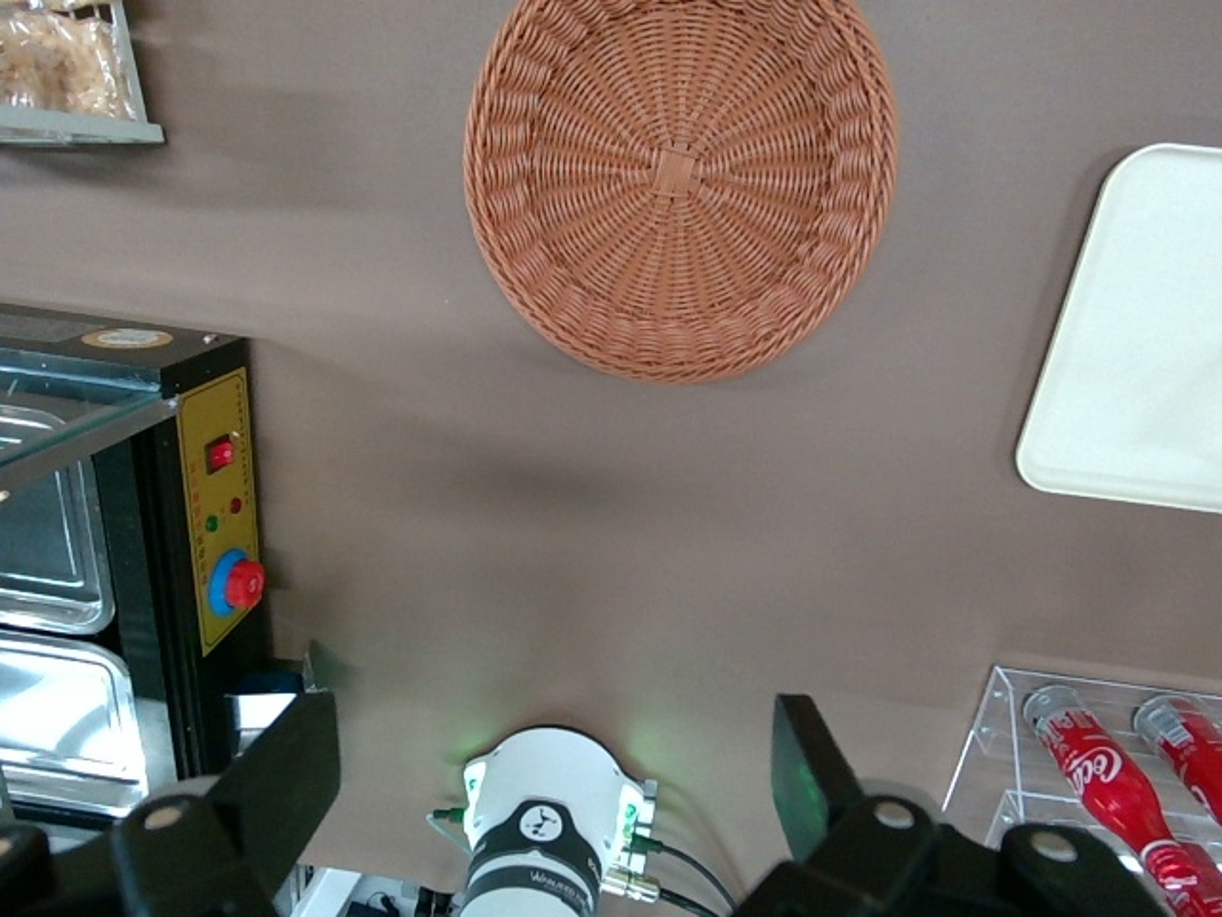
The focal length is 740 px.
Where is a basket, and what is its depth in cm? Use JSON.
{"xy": [680, 161], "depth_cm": 54.4}
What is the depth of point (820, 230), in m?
0.54
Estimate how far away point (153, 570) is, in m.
0.57
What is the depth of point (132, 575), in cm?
57.4
